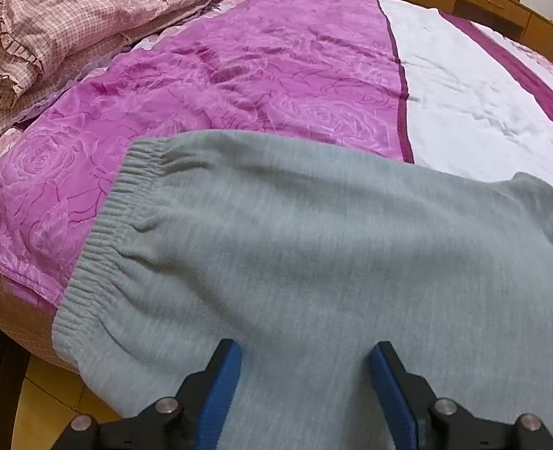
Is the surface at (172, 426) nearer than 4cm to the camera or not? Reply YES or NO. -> NO.
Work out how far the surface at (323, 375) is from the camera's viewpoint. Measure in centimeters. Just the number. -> 10.2
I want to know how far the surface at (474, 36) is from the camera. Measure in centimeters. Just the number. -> 69.8
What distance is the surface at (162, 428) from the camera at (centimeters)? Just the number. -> 6.1
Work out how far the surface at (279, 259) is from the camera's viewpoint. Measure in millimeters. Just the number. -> 125
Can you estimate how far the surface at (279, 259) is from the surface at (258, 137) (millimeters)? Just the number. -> 74
